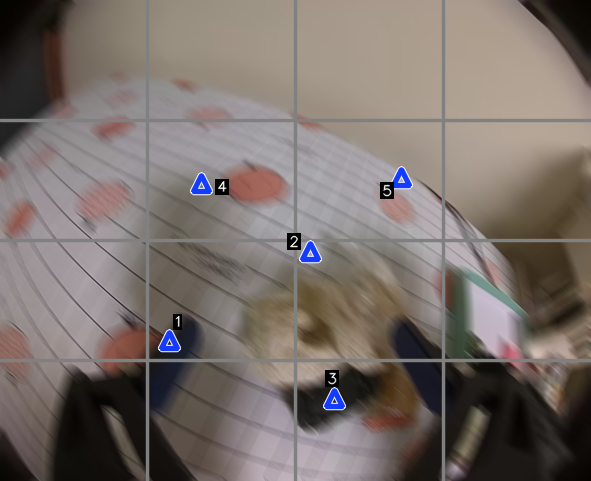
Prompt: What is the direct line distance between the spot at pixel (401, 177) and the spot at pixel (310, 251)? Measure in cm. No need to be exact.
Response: 25 centimetres

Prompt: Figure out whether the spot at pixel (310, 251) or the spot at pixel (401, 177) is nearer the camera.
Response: the spot at pixel (310, 251)

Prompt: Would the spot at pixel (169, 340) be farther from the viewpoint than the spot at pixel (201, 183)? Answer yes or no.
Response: no

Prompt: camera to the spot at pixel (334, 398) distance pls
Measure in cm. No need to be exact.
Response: 13 centimetres

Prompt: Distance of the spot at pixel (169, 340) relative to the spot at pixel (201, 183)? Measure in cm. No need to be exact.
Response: 20 centimetres

